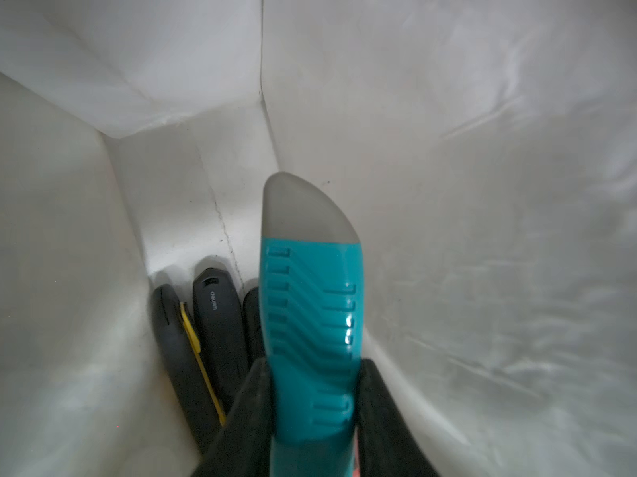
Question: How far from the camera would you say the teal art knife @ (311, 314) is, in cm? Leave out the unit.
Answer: 8.2

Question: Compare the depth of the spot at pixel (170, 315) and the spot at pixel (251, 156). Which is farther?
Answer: spot at pixel (251, 156)

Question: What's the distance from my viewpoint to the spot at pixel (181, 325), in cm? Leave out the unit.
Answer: 18.5

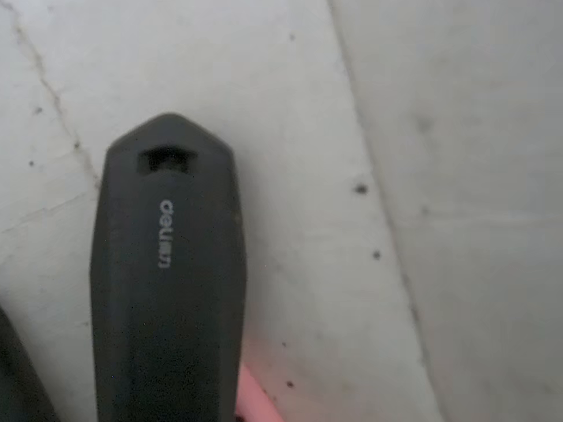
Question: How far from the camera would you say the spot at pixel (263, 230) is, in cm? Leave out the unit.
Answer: 9.0

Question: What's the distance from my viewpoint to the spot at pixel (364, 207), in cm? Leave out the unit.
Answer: 9.5

